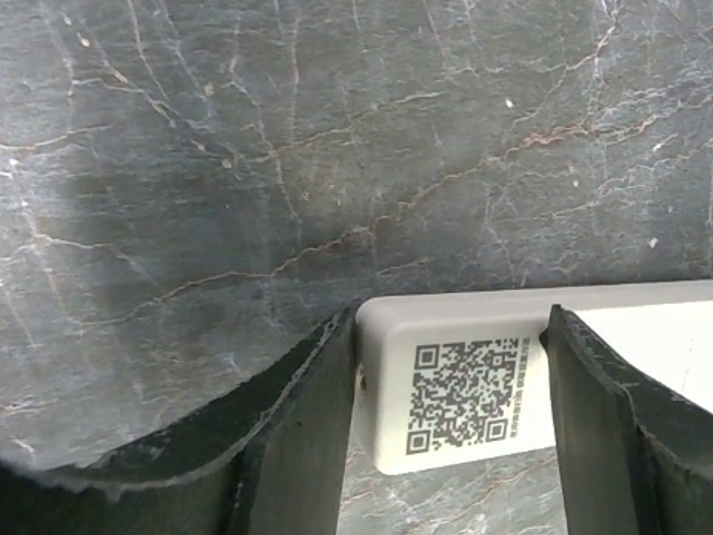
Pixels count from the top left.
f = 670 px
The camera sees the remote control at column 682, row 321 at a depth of 0.16 m.
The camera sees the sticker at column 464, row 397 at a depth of 0.15 m.
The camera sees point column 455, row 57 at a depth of 0.15 m.
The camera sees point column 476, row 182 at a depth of 0.16 m.
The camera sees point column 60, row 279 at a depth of 0.13 m.
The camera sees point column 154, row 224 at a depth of 0.14 m.
